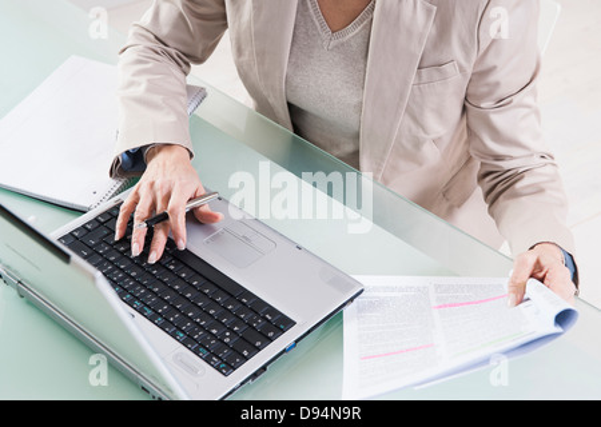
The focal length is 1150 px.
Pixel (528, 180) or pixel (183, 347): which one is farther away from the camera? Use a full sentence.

Between pixel (183, 347) and pixel (528, 180), the one that lies farther from the camera is pixel (528, 180).

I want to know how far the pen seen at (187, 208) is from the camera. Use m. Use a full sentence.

The distance between the lens and the pen seen at (187, 208) is 1.34 m.

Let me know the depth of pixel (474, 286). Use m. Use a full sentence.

Looking through the camera, pixel (474, 286) is about 1.32 m away.

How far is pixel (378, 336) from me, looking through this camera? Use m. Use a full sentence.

Relative to the camera, pixel (378, 336) sits at a depth of 1.26 m.

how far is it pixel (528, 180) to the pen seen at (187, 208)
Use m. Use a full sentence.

The distance of pixel (528, 180) from the pen seen at (187, 208) is about 0.43 m.

